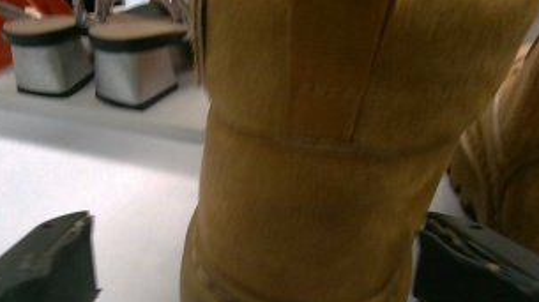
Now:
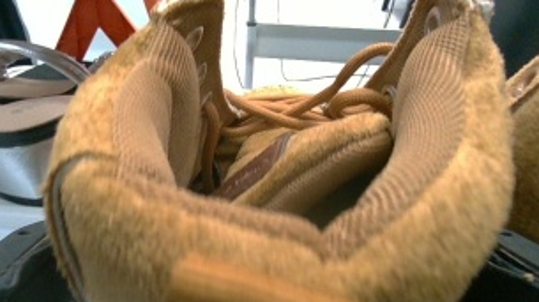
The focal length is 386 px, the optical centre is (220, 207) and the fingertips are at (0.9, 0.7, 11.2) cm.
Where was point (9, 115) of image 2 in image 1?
[121, 28]
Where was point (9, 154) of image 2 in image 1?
[117, 61]
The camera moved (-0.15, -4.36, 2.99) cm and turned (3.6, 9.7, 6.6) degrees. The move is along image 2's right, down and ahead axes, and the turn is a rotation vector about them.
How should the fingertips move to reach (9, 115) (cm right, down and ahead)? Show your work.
Match in image 1: (121, 28)
Lens distortion: small
With the camera's turn undone = (121, 28) rotated by (-3.6, -9.7, -6.6) degrees = (31, 63)
Shift in y = 63 - 115 = -52 px
Pixels from centre = 63 - 207 = -144 px
Depth = (focal length * move down - pixels from centre * move ahead) / shift = (386 * (-4.36) - (-144) * 2.99) / (-52) = (-1682.96 - (-430.56)) / (-52) = -1252.4 / (-52) = 24.1 cm
Right of the camera = (x - centre x) * depth / focal length = (9 - 220) * 24.1 / 386 = -13.2 cm
Down from the camera = (y - centre y) * depth / focal length = (115 - 207) * 24.1 / 386 = -5.7 cm
From the fingertips = (right, down, depth) - fingertips = (-13.2, -5.7, 24.1) - (0.9, 0.7, 11.2) = (-14.1, -6.4, 12.9) cm
Between the fingers? no
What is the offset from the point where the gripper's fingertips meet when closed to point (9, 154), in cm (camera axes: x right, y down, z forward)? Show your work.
Match in image 1: (117, 61)
Lens distortion: small
With the camera's turn undone = (117, 61) rotated by (-3.6, -9.7, -6.6) degrees = (30, 97)
Shift in y = 97 - 154 = -57 px
Pixels from centre = 97 - 207 = -110 px
Depth = (focal length * move down - pixels from centre * move ahead) / shift = (386 * (-4.36) - (-110) * 2.99) / (-57) = (-1682.96 - (-328.9)) / (-57) = -1354.06 / (-57) = 23.8 cm
Right of the camera = (x - centre x) * depth / focal length = (9 - 220) * 23.8 / 386 = -13.0 cm
Down from the camera = (y - centre y) * depth / focal length = (154 - 207) * 23.8 / 386 = -3.3 cm
From the fingertips = (right, down, depth) - fingertips = (-13.0, -3.3, 23.8) - (0.9, 0.7, 11.2) = (-13.9, -4.0, 12.6) cm
Between the fingers? no
